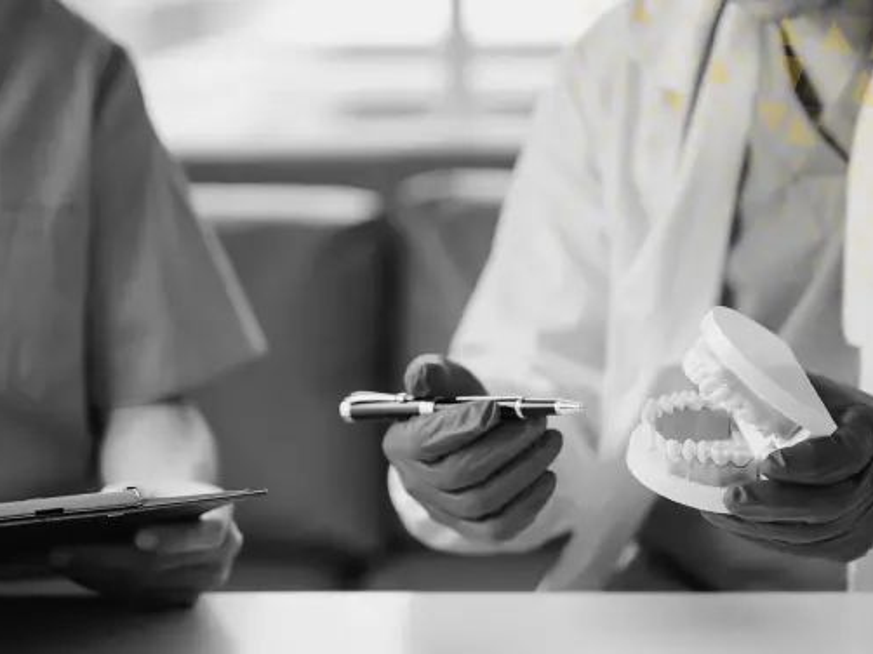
What depth would a depth sensor at the camera report for the silver pen at (432,406)? Measure in meters. Format: JSON Answer: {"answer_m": 1.29}
The black latex glove at (472,456) farther than the black clipboard at (11,529) by? Measure in meters. Format: JSON Answer: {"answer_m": 0.25}
Camera distance of the point at (680,300)? Measure in meters. Format: JSON Answer: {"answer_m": 1.60}
